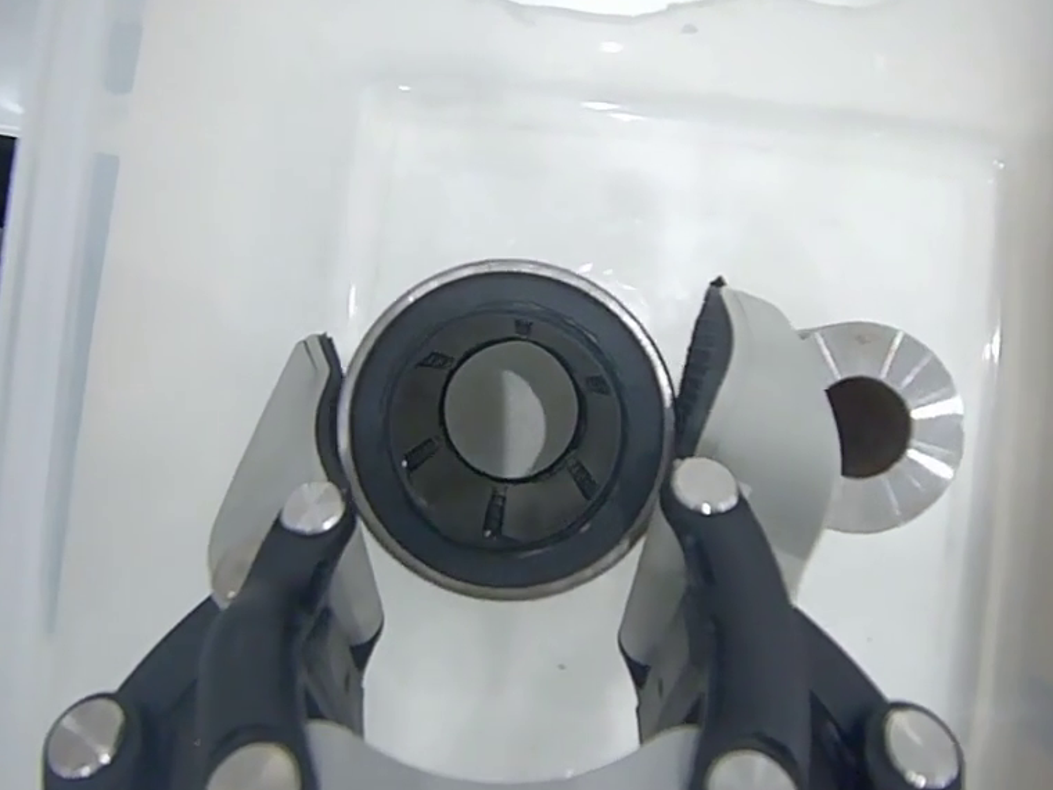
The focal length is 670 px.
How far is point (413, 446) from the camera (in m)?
0.105
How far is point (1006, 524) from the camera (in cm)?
15.4
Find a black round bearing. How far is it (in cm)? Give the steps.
Pixel: (480, 527)
Opposite edges: (340, 429), (671, 429)
Apparent size = 671 - 340 = 331 px
Actual size ≈ 5.1 cm
Distance from the camera = focal length * actual size / apparent size = 670 * 5.1 / 331 = 10.3 cm
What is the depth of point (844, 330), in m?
0.117
